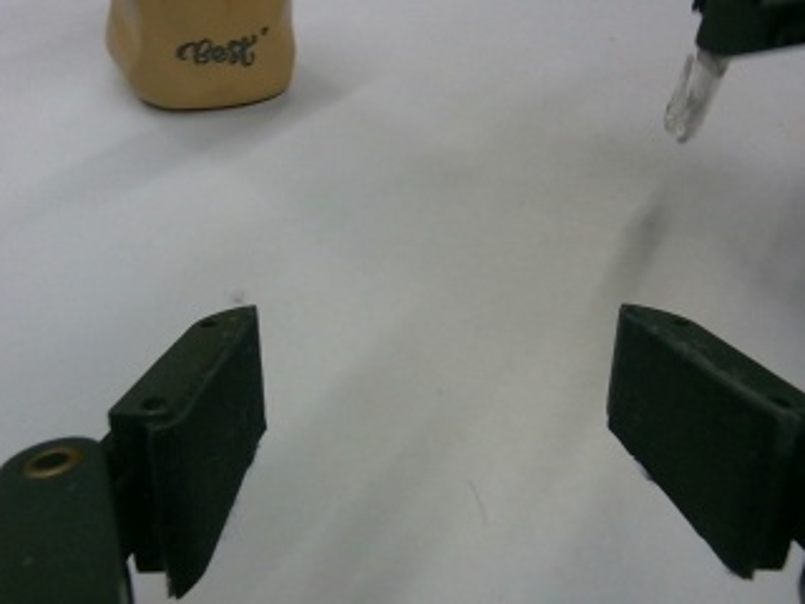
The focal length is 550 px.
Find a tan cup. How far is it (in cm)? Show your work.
Position in the image: (199, 51)
Opposite edges: (111, 54), (293, 54)
Size in the image = 293 - 111 = 182 px
True size ≈ 7.9 cm
Distance from the camera = focal length · true size / size in the image = 550 · 7.9 / 182 = 23.9 cm
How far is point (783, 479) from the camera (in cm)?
6.8
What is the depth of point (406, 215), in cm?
24.0
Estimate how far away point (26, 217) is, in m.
0.206
